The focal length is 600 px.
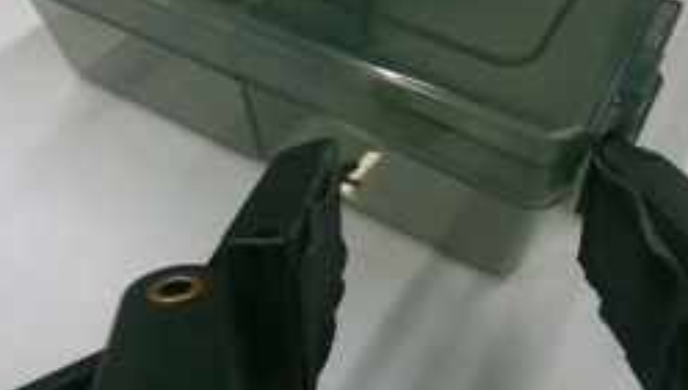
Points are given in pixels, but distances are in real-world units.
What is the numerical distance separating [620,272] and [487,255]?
0.129 feet

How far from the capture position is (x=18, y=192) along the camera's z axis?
0.490ft

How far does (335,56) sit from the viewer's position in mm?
103

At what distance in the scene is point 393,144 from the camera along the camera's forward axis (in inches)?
4.19

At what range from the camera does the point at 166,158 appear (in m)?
0.153

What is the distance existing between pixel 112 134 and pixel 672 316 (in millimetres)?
136

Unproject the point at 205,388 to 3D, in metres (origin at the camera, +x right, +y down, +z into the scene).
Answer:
(-0.013, 0.019, 0.059)

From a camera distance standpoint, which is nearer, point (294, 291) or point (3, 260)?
point (294, 291)

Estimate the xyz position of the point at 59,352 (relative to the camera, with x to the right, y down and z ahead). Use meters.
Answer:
(-0.055, 0.031, 0.125)

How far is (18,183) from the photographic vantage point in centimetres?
15.1

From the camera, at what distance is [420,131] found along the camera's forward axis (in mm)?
100

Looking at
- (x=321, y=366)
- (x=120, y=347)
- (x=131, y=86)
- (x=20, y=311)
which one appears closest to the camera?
(x=120, y=347)

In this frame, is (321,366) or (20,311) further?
(20,311)

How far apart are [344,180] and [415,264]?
0.024m

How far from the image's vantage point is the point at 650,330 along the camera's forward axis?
0.076 m

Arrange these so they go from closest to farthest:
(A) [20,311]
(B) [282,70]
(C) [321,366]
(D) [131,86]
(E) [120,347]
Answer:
1. (E) [120,347]
2. (C) [321,366]
3. (B) [282,70]
4. (A) [20,311]
5. (D) [131,86]

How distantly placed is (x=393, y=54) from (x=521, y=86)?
0.073 ft

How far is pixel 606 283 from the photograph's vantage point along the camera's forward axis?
90 millimetres

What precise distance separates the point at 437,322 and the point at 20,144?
111 millimetres

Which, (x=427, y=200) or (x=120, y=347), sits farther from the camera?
(x=427, y=200)

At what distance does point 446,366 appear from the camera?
0.385 feet

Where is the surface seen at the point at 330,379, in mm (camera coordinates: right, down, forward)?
(-2, 36, 117)

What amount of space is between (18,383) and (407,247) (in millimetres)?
81
